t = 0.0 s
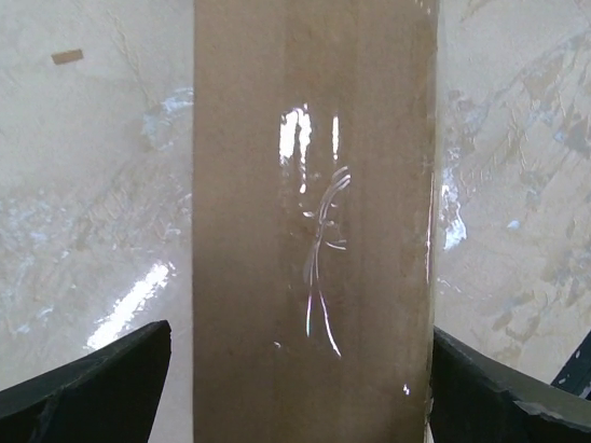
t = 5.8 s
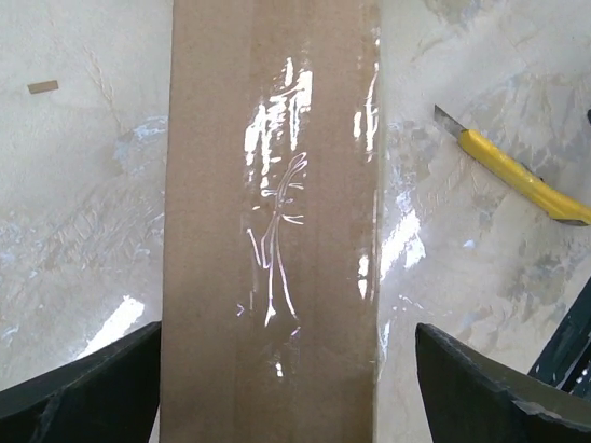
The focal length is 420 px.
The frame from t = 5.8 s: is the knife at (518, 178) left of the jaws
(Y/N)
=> N
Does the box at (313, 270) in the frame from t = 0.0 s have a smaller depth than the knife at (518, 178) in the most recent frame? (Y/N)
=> Y
